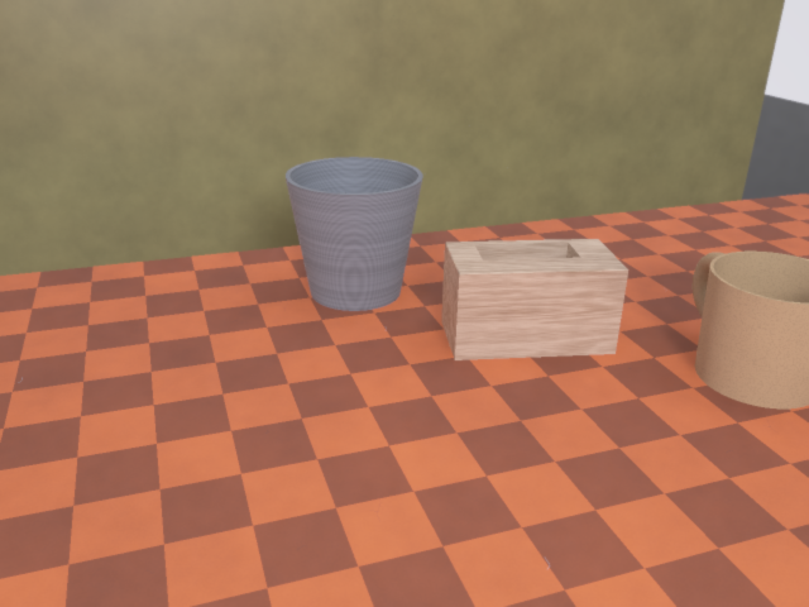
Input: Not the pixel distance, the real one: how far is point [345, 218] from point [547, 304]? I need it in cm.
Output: 13
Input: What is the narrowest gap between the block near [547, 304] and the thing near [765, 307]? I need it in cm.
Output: 4
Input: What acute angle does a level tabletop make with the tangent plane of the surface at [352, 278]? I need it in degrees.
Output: 81
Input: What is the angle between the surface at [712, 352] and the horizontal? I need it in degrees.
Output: 87
